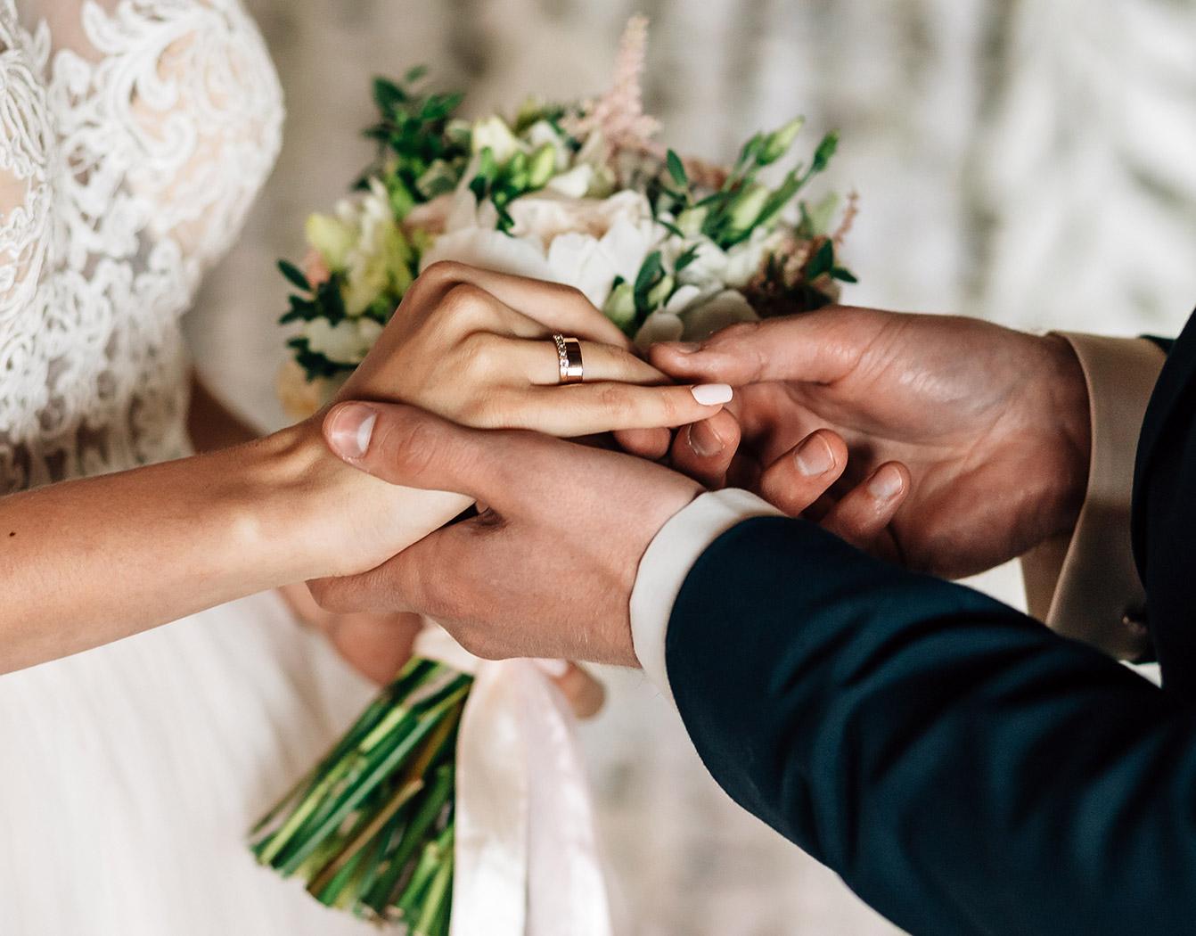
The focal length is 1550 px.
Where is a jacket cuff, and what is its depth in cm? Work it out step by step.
Location: (1101, 531)
Edges: (1086, 642), (1122, 338)
Size in the image = √((1122 − 1086)² + (642 − 338)²) = 306 px
Real size ≈ 12.5 cm
Depth = focal length × real size / size in the image = 1550 × 12.5 / 306 = 63.3 cm
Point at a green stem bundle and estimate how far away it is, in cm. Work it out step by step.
Location: (380, 807)
Edges: (341, 907), (437, 663)
Size in the image = √((437 − 341)² + (907 − 663)²) = 262 px
Real size ≈ 11.3 cm
Depth = focal length × real size / size in the image = 1550 × 11.3 / 262 = 66.9 cm
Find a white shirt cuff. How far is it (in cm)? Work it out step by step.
Location: (677, 568)
Edges: (636, 656), (732, 488)
Size in the image = √((732 − 636)² + (656 − 488)²) = 193 px
Real size ≈ 6.2 cm
Depth = focal length × real size / size in the image = 1550 × 6.2 / 193 = 49.8 cm
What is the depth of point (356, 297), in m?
0.61
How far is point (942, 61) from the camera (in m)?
0.85
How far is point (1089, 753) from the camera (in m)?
0.42
